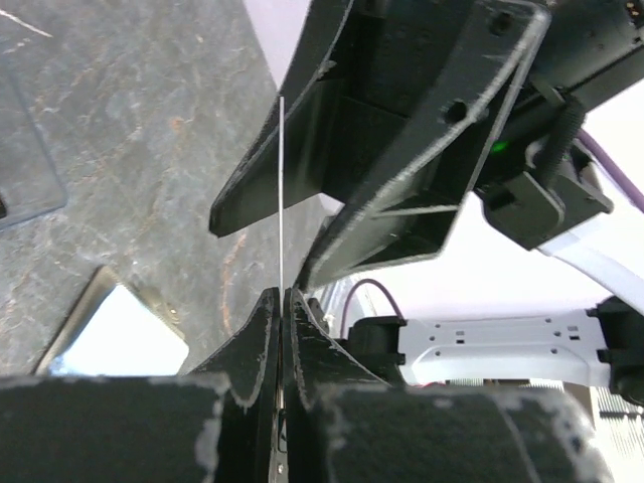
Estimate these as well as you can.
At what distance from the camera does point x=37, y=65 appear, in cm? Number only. 29.3
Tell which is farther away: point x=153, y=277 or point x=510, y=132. point x=153, y=277
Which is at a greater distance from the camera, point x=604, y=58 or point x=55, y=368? point x=55, y=368
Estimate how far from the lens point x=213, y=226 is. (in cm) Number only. 16.6
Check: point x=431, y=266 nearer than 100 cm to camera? Yep.
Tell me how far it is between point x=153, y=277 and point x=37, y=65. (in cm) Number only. 18.2
